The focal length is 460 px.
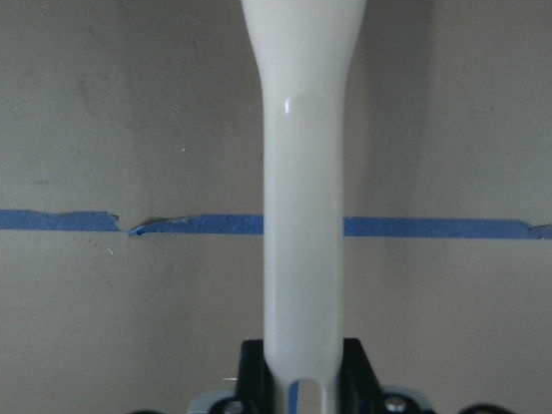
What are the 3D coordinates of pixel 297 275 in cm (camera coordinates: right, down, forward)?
(0.6, 2.0, 13.5)

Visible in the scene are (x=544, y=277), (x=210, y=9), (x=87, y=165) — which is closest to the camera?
(x=210, y=9)

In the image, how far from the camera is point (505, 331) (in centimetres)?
23.8

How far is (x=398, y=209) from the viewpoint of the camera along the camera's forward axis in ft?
0.692

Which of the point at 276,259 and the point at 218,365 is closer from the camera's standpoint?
the point at 276,259

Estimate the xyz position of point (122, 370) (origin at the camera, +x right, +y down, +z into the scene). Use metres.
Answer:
(-0.080, 0.086, 0.242)

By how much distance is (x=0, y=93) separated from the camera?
0.615 ft

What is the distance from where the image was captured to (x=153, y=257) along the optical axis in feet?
0.713

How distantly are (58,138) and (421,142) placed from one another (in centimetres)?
15.6

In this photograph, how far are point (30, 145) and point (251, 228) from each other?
0.102 meters

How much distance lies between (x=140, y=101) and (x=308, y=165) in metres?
0.094

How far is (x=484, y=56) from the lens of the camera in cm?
18.7

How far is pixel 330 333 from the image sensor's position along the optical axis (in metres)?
0.137

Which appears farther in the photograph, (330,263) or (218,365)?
(218,365)

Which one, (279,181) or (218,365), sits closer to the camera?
(279,181)

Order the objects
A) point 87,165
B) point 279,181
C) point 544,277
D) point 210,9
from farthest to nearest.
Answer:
point 544,277 → point 87,165 → point 210,9 → point 279,181

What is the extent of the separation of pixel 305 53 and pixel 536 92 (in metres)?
0.119

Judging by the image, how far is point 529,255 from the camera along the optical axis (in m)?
0.222

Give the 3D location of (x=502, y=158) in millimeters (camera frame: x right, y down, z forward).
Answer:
(100, -22, 203)

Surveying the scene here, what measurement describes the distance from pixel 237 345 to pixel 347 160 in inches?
4.37

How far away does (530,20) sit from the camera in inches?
7.16

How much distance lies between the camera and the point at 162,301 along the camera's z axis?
22.7 cm

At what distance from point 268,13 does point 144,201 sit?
10.9cm
